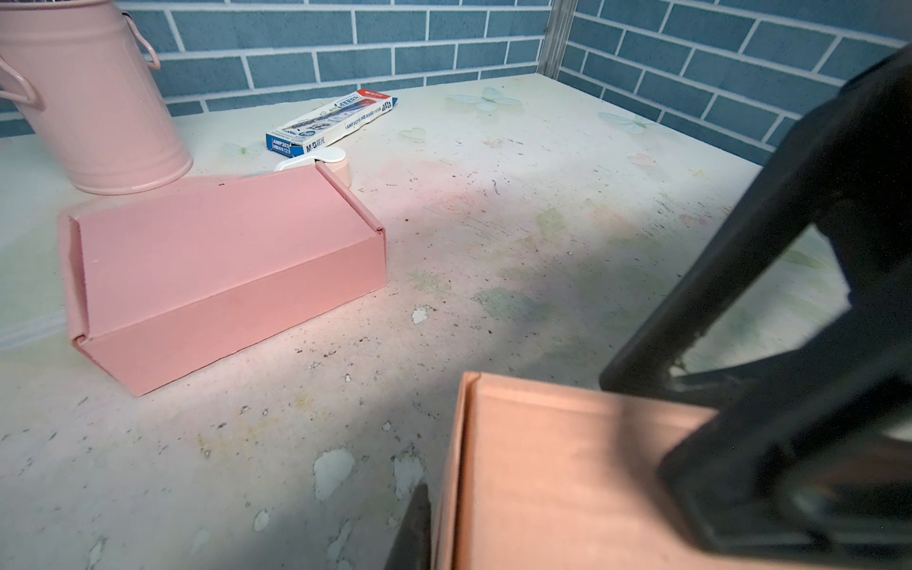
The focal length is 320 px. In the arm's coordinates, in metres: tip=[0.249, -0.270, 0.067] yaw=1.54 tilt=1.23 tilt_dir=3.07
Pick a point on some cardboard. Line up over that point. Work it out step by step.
Cardboard: at (552, 495)
Going straight down, the gripper lands at: (441, 497)
Gap right in the picture ≈ 0.017 m
Gap up in the picture ≈ -0.009 m
Picture right, in the arm's axes = (cos(yaw), sin(yaw)) = (cos(1.54), sin(1.54)) = (0.031, 1.000)
Picture up, in the arm's axes = (-sin(yaw), cos(yaw)) = (-1.000, 0.031)
Move = gap right × picture right + gap up × picture up = 0.017 × (0.031, 1.000) + (-0.009) × (-1.000, 0.031) = (0.010, 0.017) m
New position = tip + move = (0.249, -0.270) + (0.010, 0.017) = (0.259, -0.253) m
Length of the move = √(0.010² + 0.017²) = 0.01972 m
Lined up to begin with (within 0.02 m)? 0.01972 < 0.02, so yes
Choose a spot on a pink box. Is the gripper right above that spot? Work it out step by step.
Pink box: at (201, 268)
Going straight down, the gripper lands at: (441, 497)
Gap right in the picture ≈ -0.126 m
Gap up in the picture ≈ 0.107 m
Picture right, in the arm's axes = (cos(yaw), sin(yaw)) = (cos(1.54), sin(1.54)) = (0.031, 1.000)
Picture up, in the arm's axes = (-sin(yaw), cos(yaw)) = (-1.000, 0.031)
Move = gap right × picture right + gap up × picture up = -0.126 × (0.031, 1.000) + 0.107 × (-1.000, 0.031) = (-0.111, -0.123) m
New position = tip + move = (0.249, -0.270) + (-0.111, -0.123) = (0.138, -0.393) m
Length of the move = √((-0.111)² + (-0.123)²) = 0.166 m
Lined up (within 0.02 m)? 0.166 ≥ 0.02, so no
